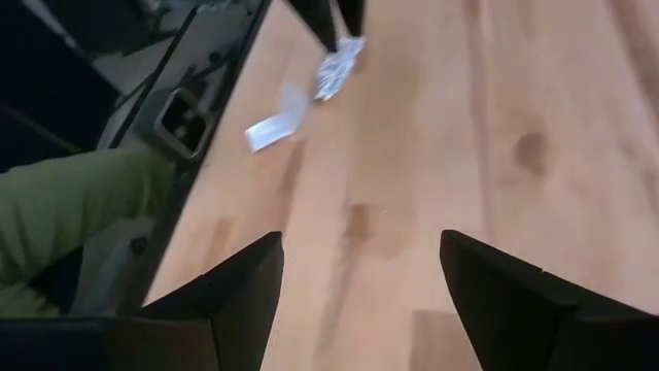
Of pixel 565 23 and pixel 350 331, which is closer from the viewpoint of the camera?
pixel 350 331

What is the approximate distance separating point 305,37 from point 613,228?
29.8 centimetres

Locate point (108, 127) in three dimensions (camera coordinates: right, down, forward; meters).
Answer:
(-1.282, -0.327, 1.867)

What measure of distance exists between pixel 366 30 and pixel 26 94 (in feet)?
6.22

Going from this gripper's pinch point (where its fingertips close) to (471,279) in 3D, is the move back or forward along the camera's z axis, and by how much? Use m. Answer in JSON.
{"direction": "back", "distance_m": 0.022}

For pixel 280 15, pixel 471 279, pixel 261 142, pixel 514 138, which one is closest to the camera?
pixel 471 279

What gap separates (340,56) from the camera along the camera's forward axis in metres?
0.30

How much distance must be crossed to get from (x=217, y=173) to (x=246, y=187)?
0.112ft

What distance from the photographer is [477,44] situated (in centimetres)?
26.6

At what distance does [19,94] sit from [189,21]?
44.41 inches

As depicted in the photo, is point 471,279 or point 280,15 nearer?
point 471,279

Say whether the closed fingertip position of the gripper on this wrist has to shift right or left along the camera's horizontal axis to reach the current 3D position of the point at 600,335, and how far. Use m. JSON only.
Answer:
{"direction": "right", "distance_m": 0.030}

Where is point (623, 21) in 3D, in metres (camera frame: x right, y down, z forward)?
(0.205, -0.117, 0.237)

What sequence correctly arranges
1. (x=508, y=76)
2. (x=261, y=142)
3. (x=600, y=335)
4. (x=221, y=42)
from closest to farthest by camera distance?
(x=600, y=335) → (x=508, y=76) → (x=261, y=142) → (x=221, y=42)

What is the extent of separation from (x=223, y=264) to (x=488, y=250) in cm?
6.7

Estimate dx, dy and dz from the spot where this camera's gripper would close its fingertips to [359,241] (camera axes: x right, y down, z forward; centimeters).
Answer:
(0.4, 1.7, 10.0)

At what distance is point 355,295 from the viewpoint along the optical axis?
0.633 ft

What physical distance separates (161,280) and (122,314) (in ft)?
0.11

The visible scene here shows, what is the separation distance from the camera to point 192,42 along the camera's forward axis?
208.0cm

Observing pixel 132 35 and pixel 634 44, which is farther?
pixel 132 35

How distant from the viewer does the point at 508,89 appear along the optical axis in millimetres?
236

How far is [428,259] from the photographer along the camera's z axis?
192mm

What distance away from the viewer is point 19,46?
153.6 centimetres

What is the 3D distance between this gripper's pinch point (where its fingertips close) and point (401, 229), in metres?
0.10

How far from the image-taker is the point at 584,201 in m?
0.18

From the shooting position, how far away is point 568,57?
0.23m

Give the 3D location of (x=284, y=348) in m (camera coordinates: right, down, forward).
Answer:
(-0.029, 0.093, 0.189)
